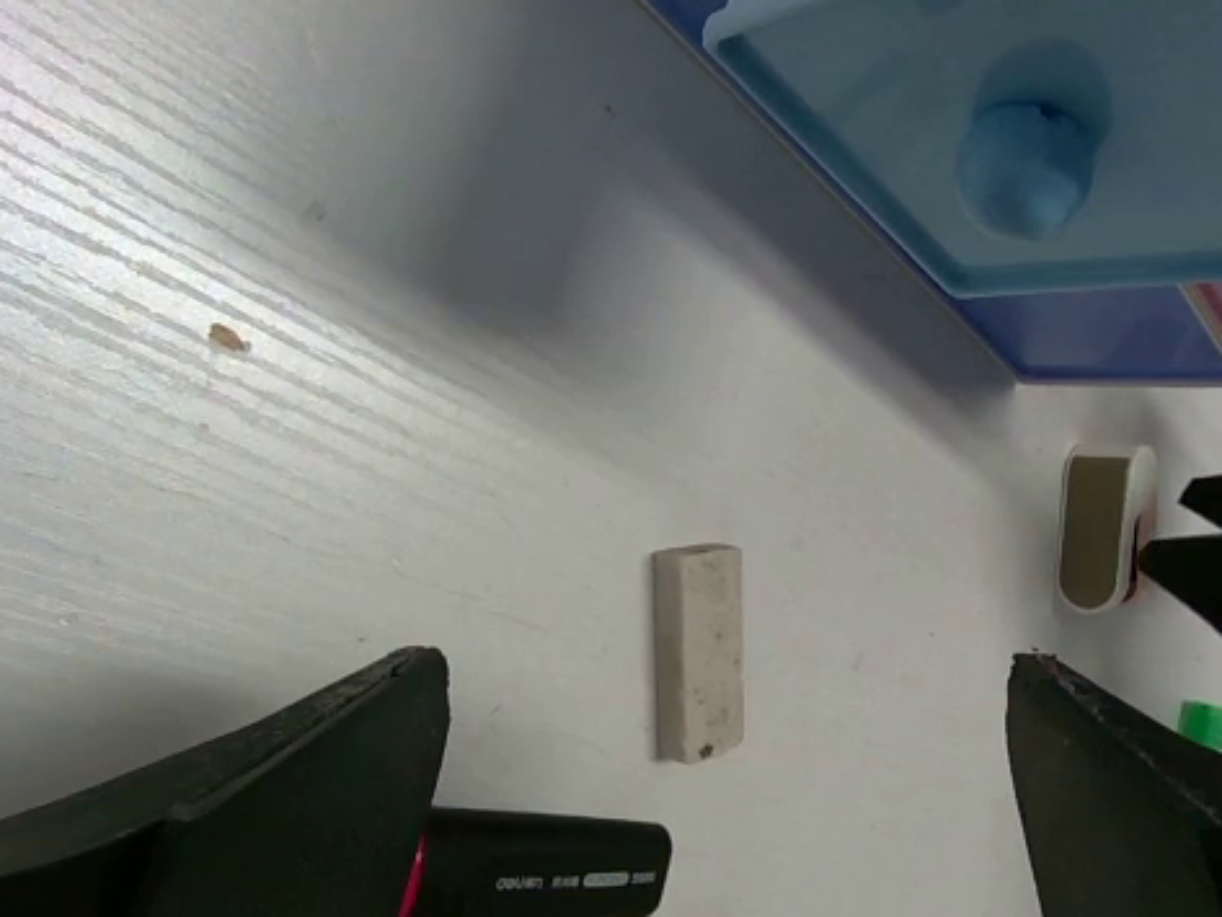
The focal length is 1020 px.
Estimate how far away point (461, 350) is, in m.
0.21
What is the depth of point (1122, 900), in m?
0.10
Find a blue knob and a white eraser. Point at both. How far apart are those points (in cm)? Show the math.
Blue knob: pixel (1026, 156), depth: about 13.7 cm
White eraser: pixel (693, 582), depth: about 25.1 cm
Gap in the image plane: about 8.0 cm
Depth gap = 25.1 - 13.7 = 11.4 cm
Total distance = sqrt(gap in the image plane^2 + depth gap^2) = sqrt(8.0^2 + 11.4^2) = 13.9 cm
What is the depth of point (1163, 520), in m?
0.47
